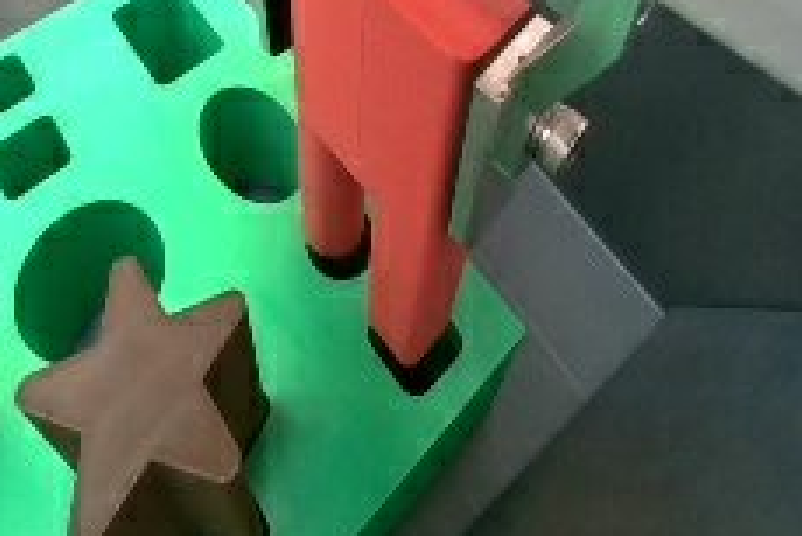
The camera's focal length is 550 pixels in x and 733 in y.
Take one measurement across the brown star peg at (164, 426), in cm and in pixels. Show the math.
Actual span ≈ 5.2 cm
Edges: (72, 461), (259, 391)
Span in the image = sqrt((259 - 72)^2 + (461 - 391)^2) = 200 px
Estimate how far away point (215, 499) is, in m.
0.123
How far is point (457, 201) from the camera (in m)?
0.124
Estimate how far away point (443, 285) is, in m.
0.154
